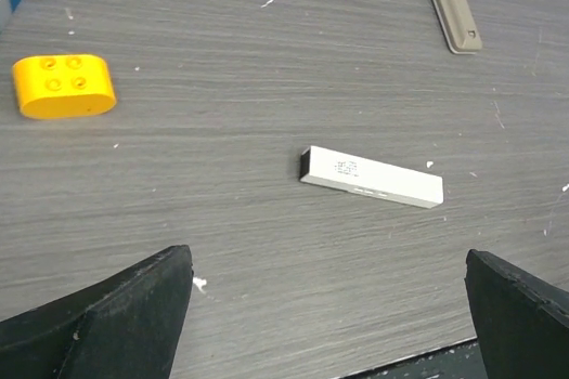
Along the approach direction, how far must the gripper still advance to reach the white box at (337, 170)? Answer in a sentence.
Counting only the direction the gripper points, the white box at (337, 170) is ahead of the jaw tips by 21.6 cm.

